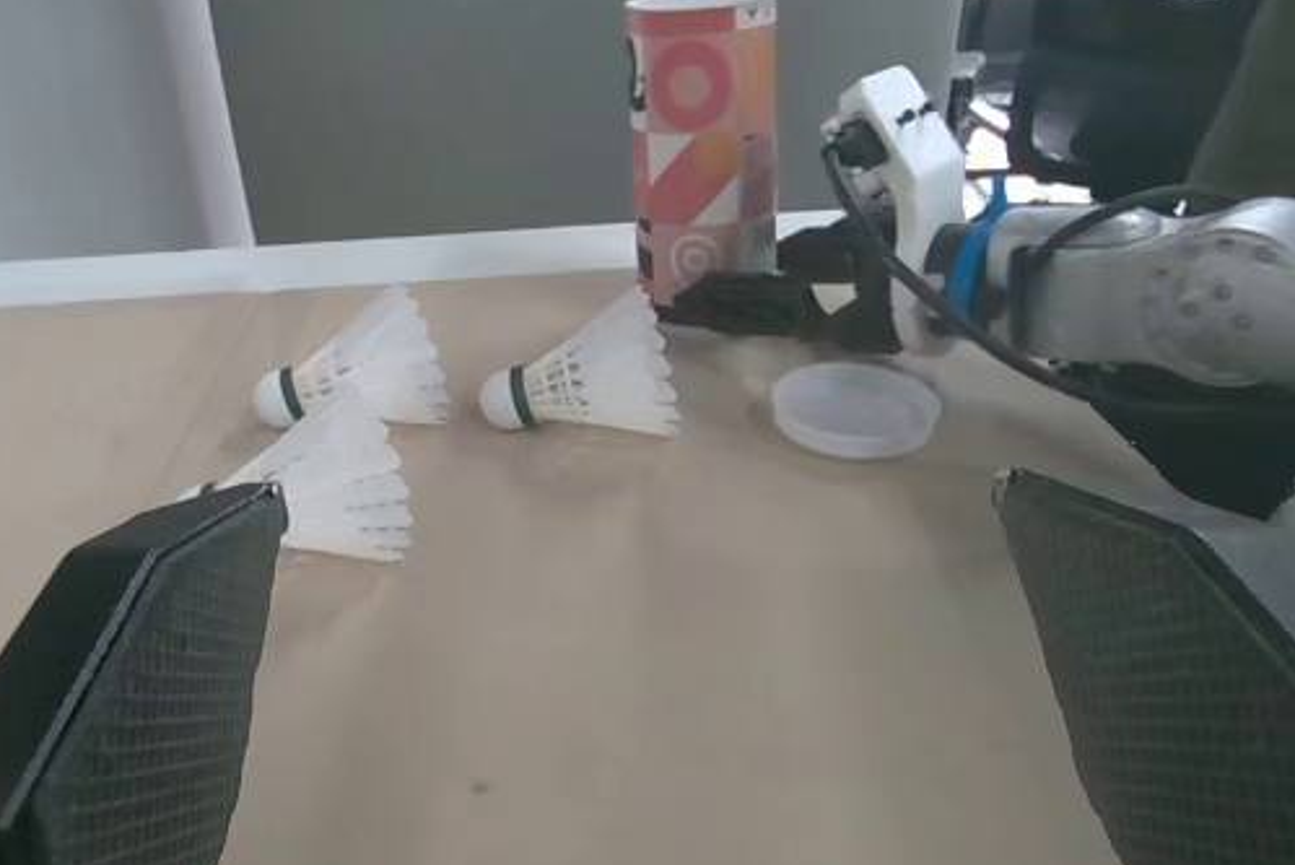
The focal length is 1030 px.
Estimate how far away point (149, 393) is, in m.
0.52
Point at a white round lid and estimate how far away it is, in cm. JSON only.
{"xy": [847, 409], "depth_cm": 43.6}
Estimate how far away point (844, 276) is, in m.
0.44
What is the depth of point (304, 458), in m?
0.36
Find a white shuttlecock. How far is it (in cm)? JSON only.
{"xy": [605, 375], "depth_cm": 42.0}
